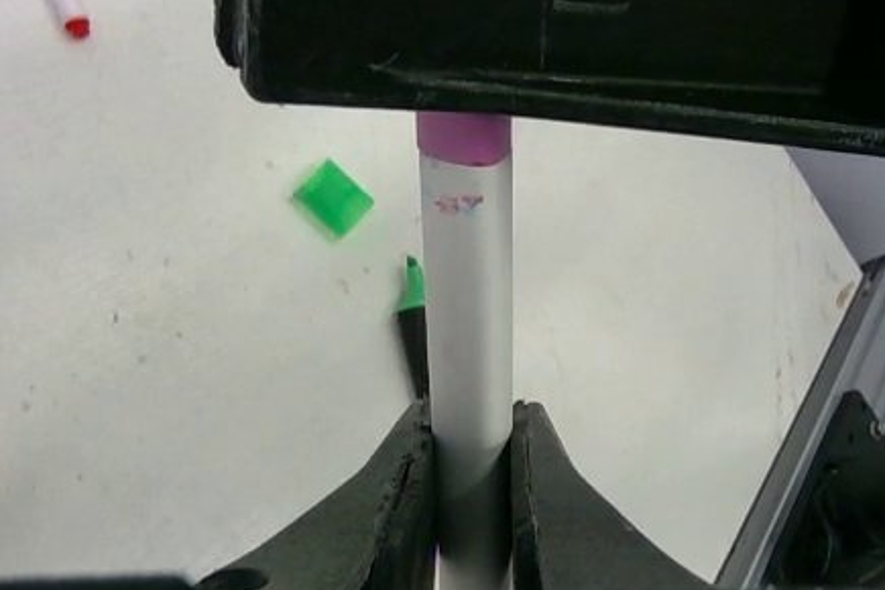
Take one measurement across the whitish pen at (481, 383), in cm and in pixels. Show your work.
Real span ≈ 1.2 cm
Opposite edges: (430, 383), (511, 383)
Apparent span = 511 − 430 = 81 px
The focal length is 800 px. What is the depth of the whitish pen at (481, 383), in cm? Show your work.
Distance = focal length × real span / apparent span = 800 × 1.2 / 81 = 11.9 cm
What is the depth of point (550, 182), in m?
0.49
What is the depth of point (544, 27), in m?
0.09
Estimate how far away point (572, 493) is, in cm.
10.0
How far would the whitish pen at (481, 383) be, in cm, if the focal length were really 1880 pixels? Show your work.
Distance = focal length × real span / apparent span = 1880 × 1.2 / 81 = 27.9 cm
